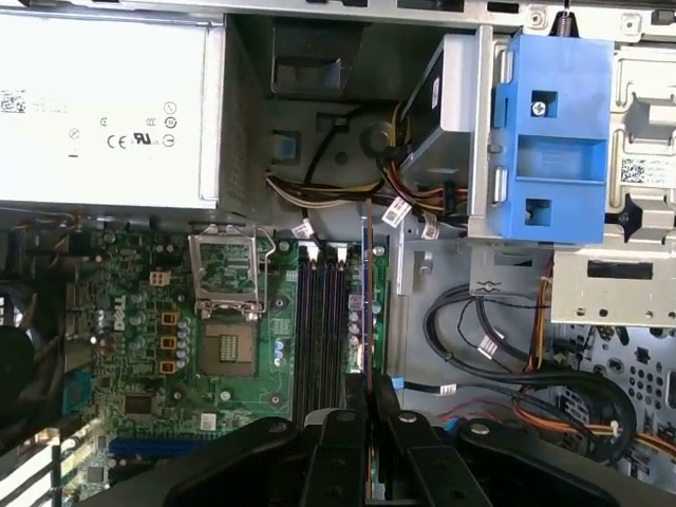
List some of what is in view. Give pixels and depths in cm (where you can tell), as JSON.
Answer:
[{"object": "CPU socket", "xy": [227, 348], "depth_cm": 31.7}, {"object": "blue drive bracket", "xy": [548, 137], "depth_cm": 16.6}, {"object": "ram", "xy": [368, 301]}]

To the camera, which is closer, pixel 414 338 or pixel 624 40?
pixel 624 40

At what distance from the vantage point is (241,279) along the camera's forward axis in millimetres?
316

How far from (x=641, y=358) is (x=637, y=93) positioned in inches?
6.54

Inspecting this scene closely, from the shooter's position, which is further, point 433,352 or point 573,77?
point 433,352

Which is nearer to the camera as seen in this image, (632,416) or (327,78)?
(327,78)

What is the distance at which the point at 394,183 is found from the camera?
28.0 centimetres

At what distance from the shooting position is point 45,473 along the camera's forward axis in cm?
30.8

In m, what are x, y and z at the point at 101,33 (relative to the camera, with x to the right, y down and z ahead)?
(-0.098, -0.093, 0.171)

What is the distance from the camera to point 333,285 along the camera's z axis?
1.028 feet

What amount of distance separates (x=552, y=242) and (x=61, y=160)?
0.678 ft

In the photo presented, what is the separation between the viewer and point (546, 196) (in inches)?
6.51

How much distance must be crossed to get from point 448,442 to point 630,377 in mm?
225

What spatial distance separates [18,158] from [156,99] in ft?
0.206

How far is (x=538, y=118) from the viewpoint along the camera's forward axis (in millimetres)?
164

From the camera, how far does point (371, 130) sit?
0.325 meters

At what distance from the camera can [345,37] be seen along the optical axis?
0.174 meters

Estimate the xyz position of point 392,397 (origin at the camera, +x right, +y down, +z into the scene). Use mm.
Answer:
(18, 47, 140)
